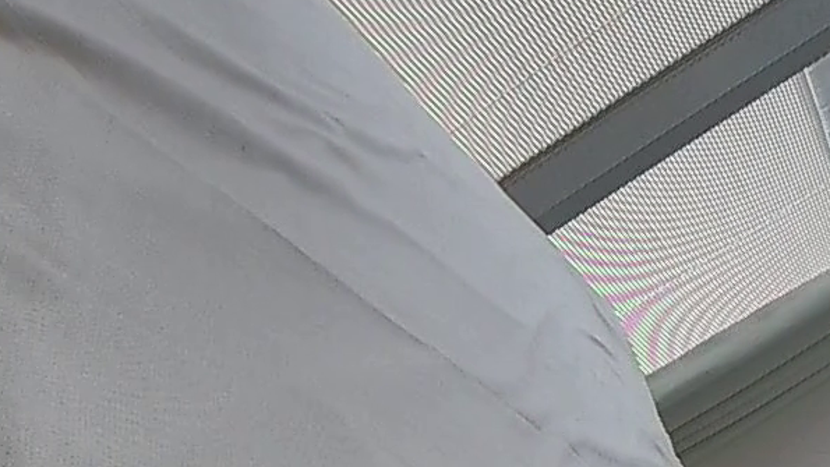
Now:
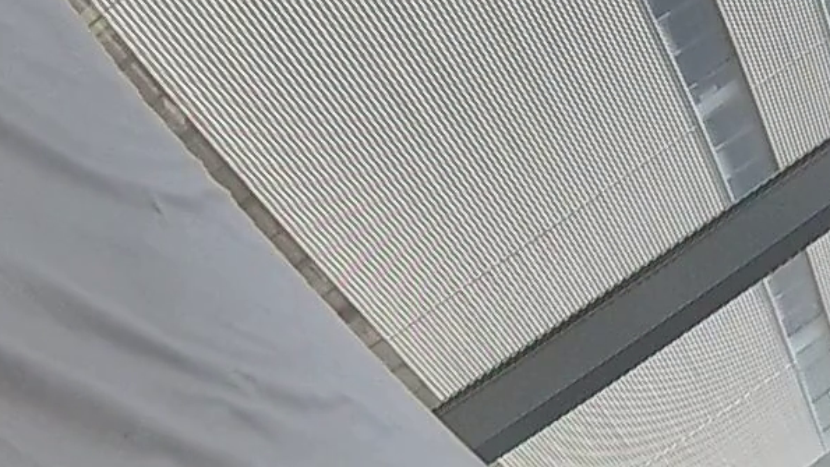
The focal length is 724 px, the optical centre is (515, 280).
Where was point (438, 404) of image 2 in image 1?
[493, 178]
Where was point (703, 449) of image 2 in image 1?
[748, 233]
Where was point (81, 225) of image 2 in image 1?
out of view
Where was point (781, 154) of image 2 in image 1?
out of view
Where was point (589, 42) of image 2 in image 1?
out of view
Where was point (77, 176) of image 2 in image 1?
out of view
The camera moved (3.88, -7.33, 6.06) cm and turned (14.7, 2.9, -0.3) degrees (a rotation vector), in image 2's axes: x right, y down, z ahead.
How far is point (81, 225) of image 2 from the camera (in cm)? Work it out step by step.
In image 1: out of view, so can't triangulate
Estimated depth ≈ 57.3 cm
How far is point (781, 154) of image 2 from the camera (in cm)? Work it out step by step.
In image 1: out of view, so can't triangulate
Estimated depth ≈ 152.7 cm
